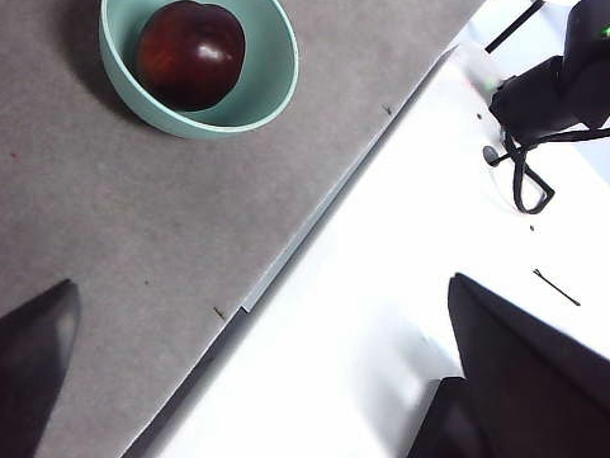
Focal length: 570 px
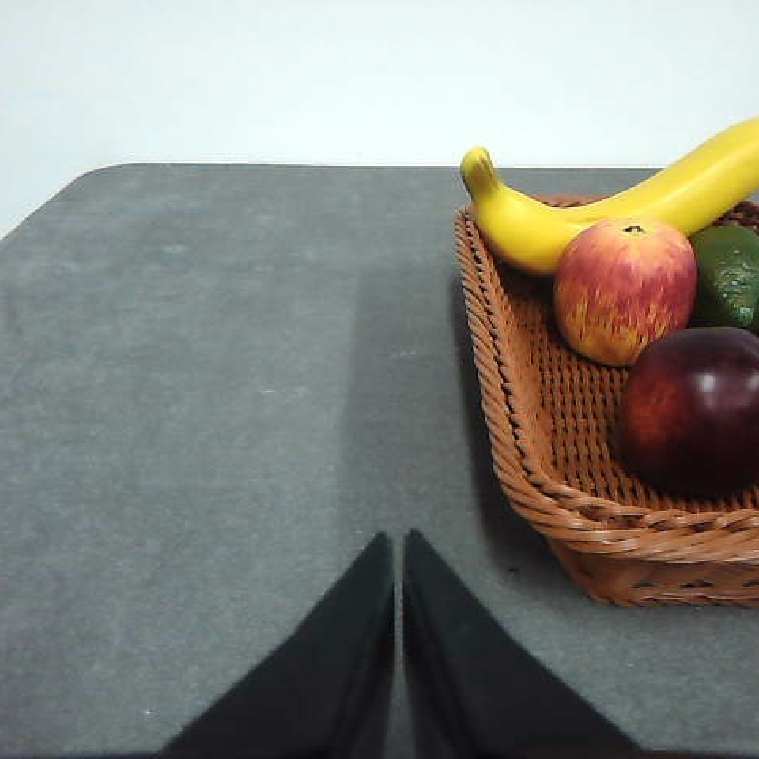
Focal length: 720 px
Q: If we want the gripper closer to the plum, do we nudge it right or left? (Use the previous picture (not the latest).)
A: left
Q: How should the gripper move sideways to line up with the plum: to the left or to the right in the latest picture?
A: right
